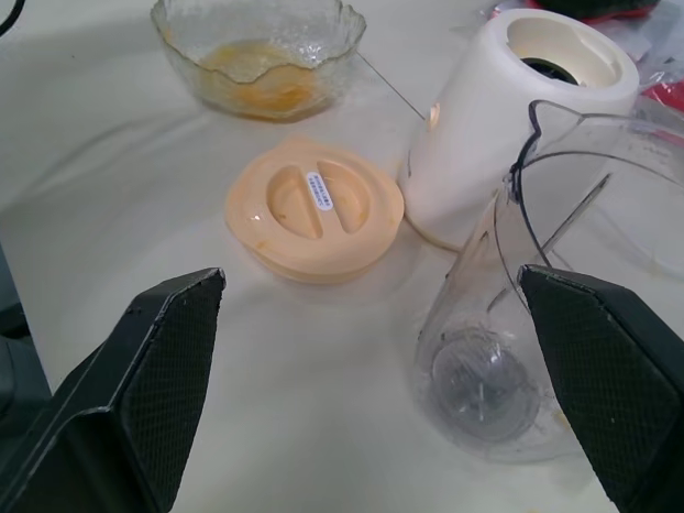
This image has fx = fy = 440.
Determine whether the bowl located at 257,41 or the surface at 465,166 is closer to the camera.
the surface at 465,166
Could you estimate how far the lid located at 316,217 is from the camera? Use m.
0.322 m
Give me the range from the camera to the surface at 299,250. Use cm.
30.3 cm
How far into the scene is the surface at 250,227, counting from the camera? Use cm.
30.8 cm
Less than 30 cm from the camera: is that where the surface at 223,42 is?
no
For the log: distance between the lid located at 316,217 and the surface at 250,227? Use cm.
4.9 cm
